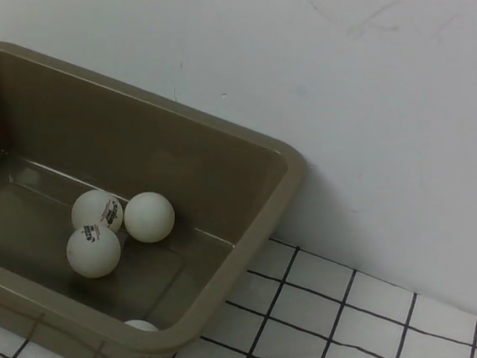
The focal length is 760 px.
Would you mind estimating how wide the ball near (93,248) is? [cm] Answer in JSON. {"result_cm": 3.9}
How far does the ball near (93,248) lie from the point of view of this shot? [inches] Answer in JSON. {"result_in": 21.6}
